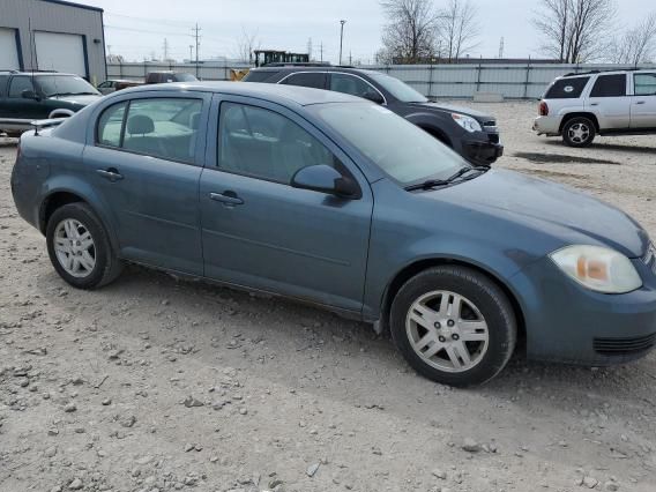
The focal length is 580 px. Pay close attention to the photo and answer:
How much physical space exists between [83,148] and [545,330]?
3.47m

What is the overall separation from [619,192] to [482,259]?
684 centimetres

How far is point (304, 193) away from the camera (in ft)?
11.5

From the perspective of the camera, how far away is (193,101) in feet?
13.2

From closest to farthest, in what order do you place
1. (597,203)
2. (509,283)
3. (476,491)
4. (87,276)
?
(476,491) < (509,283) < (597,203) < (87,276)

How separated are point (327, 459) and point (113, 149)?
278 cm

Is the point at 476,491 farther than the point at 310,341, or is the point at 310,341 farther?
the point at 310,341

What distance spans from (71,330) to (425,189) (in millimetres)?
2553

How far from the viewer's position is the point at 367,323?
162 inches

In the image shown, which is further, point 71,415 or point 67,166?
point 67,166

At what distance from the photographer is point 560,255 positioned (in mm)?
3005

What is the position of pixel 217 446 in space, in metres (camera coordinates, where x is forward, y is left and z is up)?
(2.82, 0.53, -0.96)

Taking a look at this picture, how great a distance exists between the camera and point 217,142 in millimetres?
3875

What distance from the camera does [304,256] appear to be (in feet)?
11.6

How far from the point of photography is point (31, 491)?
98.3 inches

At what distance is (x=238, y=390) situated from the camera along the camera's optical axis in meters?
3.29

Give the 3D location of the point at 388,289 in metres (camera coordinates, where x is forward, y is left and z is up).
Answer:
(3.39, -0.35, -0.25)

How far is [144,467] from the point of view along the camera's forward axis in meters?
2.67

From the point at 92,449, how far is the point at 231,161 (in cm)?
191

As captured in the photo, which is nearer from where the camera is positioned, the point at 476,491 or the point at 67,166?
the point at 476,491

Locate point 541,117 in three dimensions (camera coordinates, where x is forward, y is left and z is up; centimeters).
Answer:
(1448, -528, 319)

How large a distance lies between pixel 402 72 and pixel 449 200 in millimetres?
34588

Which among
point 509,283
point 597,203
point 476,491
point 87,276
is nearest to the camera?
point 476,491
